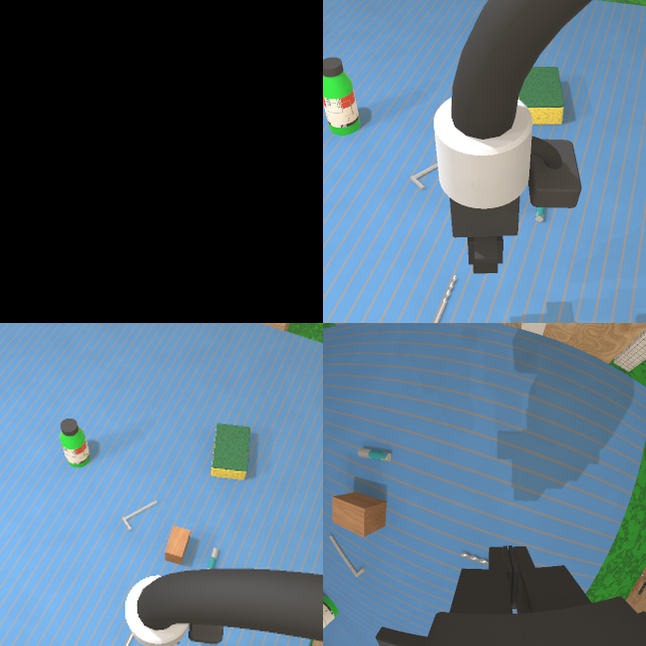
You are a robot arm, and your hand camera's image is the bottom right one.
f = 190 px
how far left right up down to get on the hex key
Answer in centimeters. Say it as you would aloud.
Left by twenty-two centimetres, then down by seven centimetres
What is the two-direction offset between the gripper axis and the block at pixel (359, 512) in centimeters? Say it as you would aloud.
Left by fourteen centimetres, then up by two centimetres
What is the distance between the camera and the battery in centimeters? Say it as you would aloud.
Eighteen centimetres
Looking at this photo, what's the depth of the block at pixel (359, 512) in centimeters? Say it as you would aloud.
Sixteen centimetres
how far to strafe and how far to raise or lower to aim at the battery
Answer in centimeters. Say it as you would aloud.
Left by fourteen centimetres, then up by seven centimetres
